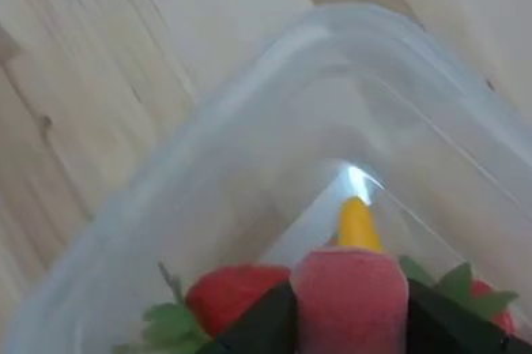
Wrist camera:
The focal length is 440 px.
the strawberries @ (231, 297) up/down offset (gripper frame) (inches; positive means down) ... 0.2
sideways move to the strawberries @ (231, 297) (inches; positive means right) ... -1.2
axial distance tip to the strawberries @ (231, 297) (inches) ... 0.3
